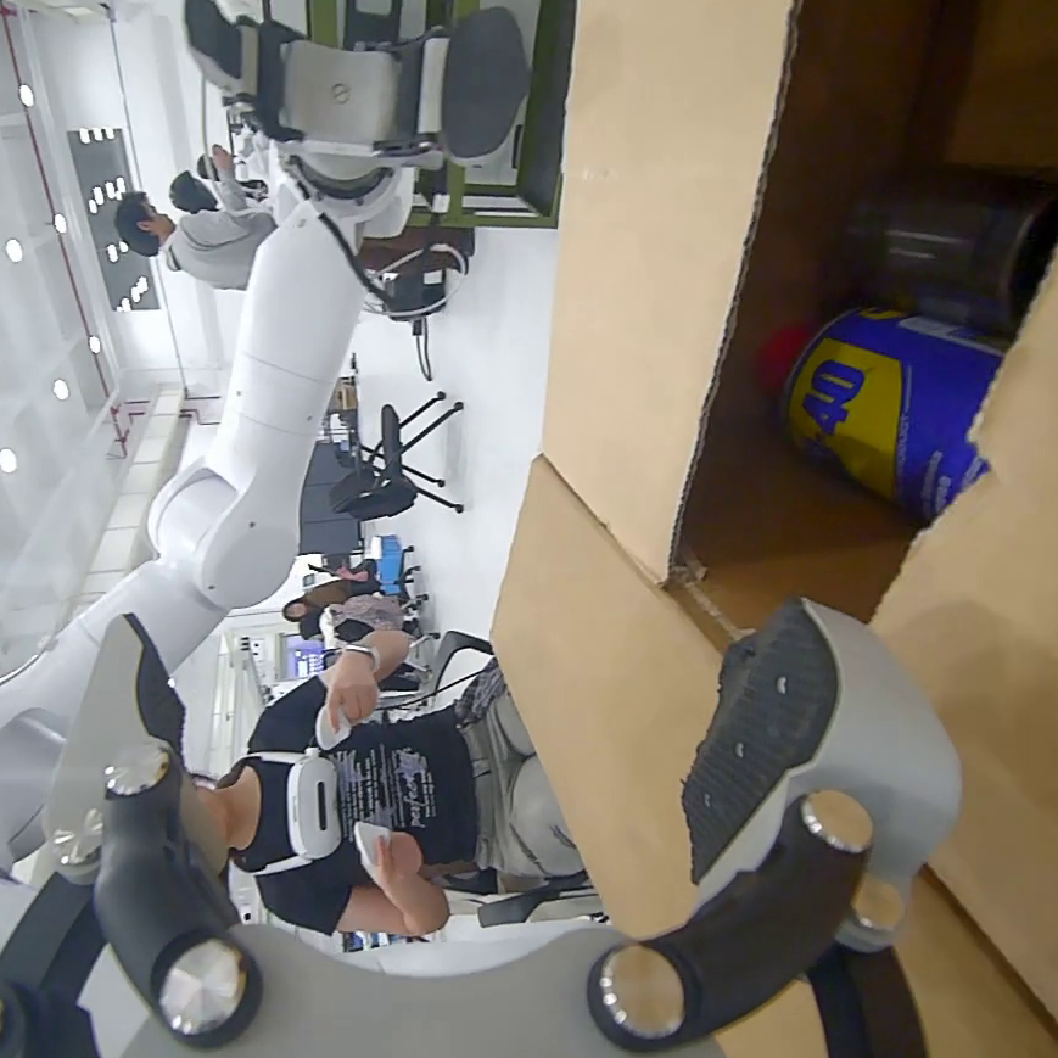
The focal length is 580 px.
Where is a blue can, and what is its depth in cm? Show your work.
Pixel: (884, 398)
Endpoints: (870, 488), (918, 316)
Size in the image = √((918 - 870)² + (488 - 316)²) = 179 px
Real size ≈ 5.9 cm
Distance = focal length · real size / size in the image = 580 · 5.9 / 179 = 19.1 cm
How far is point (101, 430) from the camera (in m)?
6.14
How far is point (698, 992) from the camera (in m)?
0.06
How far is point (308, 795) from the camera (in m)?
0.98
